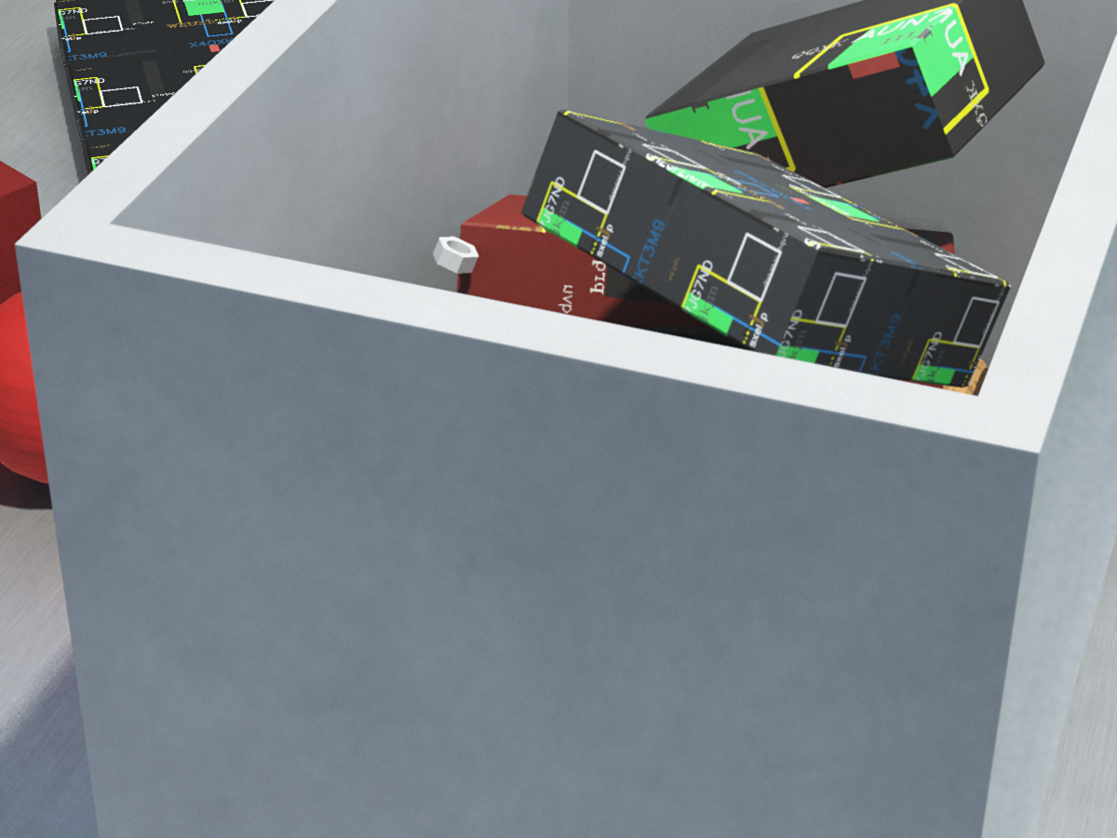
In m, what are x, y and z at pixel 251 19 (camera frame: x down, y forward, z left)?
(-0.168, 1.010, 0.129)

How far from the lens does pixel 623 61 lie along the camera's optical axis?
730 millimetres

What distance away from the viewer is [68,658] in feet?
2.300

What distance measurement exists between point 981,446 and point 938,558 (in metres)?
0.026

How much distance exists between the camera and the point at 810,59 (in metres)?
0.622

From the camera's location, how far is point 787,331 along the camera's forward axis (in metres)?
0.498

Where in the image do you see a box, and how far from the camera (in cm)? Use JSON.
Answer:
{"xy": [861, 87], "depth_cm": 60.3}

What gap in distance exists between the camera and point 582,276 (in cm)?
61.2

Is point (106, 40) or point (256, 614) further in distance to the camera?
point (106, 40)

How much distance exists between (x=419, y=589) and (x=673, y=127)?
0.665ft

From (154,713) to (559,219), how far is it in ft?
0.469

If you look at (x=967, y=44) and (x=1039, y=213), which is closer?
(x=967, y=44)

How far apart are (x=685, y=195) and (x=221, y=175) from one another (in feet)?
0.330

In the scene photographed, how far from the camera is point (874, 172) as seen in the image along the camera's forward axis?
61.3 cm

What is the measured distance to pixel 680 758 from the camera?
48.0cm

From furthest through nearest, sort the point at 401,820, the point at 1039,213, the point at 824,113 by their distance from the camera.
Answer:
1. the point at 1039,213
2. the point at 824,113
3. the point at 401,820

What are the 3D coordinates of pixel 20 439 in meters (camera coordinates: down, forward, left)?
(0.006, 0.738, 0.166)

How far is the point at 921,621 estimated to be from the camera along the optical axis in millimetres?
440
